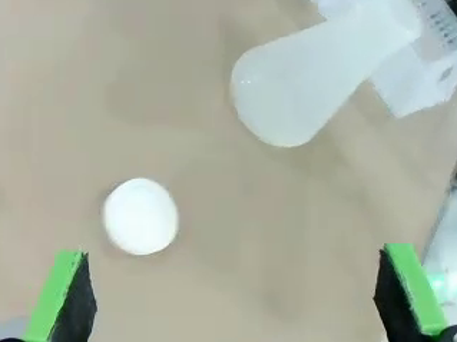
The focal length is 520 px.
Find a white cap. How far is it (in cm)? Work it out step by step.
Position in the image: (141, 212)
Endpoints: (141, 179), (141, 255)
Apparent size = 255 - 179 = 76 px
Physical size ≈ 5.4 cm
Distance = focal length · physical size / apparent size = 520 · 5.4 / 76 = 36.9 cm
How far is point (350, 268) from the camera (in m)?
0.476
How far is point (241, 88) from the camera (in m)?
0.476
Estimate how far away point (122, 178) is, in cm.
36.5
